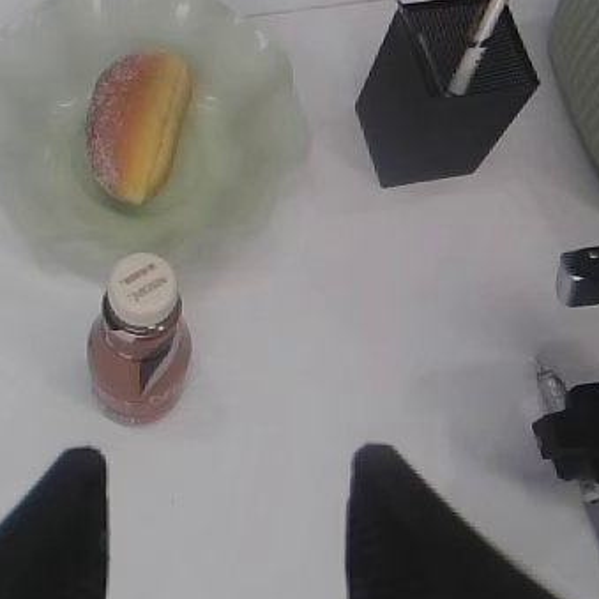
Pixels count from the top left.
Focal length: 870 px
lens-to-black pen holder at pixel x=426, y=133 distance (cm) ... 54.9
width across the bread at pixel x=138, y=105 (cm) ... 5.8
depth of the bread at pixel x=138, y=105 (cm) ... 55.0
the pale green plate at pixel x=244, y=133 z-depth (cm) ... 60.1
